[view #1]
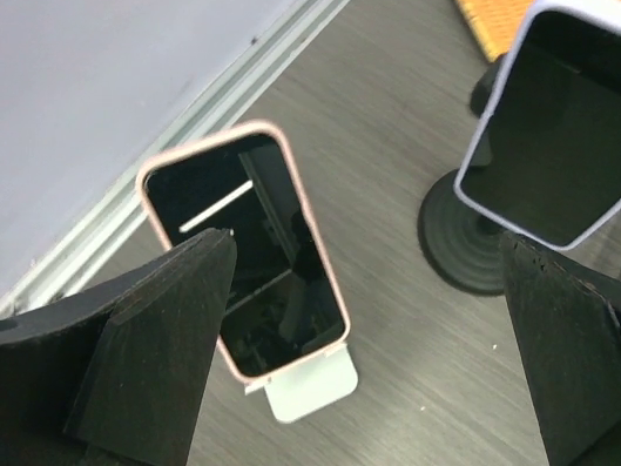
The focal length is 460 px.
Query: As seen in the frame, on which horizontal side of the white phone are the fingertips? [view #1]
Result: left
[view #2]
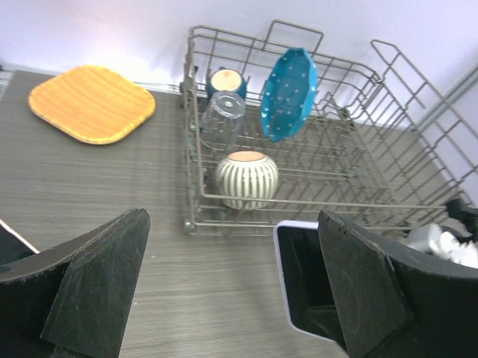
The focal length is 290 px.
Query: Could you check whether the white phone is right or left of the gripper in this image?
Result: right
